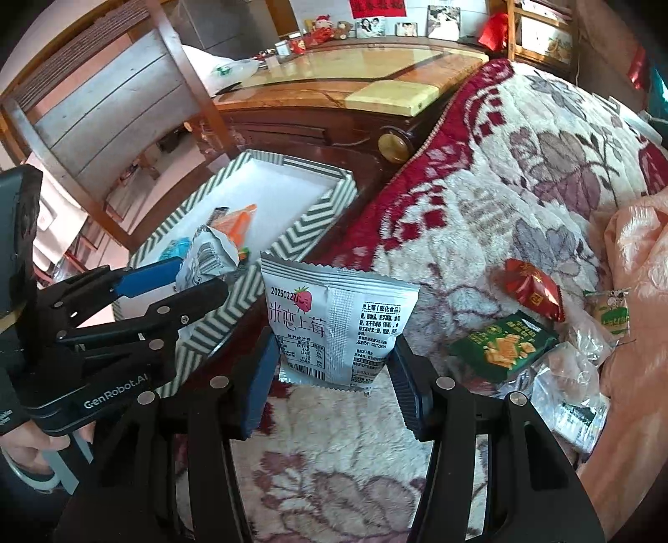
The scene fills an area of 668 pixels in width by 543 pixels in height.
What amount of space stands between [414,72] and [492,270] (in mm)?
633

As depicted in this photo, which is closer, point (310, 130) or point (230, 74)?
point (310, 130)

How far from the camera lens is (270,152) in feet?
1.148

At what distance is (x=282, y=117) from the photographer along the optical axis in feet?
2.253

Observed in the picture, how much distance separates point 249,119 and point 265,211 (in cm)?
70.4

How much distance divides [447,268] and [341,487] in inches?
8.60

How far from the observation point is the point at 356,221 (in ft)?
1.017

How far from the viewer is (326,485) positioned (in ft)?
0.506

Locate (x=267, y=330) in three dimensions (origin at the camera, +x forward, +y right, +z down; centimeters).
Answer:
(11.0, -2.8, 2.5)

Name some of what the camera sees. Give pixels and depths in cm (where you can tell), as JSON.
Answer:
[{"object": "green packet", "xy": [504, 341], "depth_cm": 15.3}, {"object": "box", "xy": [317, 225], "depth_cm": 26.6}, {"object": "floral blanket", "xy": [522, 174], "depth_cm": 28.8}, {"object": "white strawberry snack packet", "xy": [337, 322], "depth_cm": 10.0}, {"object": "red packet", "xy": [532, 289], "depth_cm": 17.0}, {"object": "small green-white packet", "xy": [611, 310]}]

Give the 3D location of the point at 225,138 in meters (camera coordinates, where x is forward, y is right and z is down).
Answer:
(0.484, -0.236, -0.302)

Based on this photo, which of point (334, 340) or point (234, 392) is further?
point (334, 340)

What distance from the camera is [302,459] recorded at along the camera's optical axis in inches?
6.72

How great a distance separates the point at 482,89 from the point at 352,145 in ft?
1.255

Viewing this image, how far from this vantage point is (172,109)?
37.5cm

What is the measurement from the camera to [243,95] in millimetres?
754

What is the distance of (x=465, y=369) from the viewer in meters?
0.167
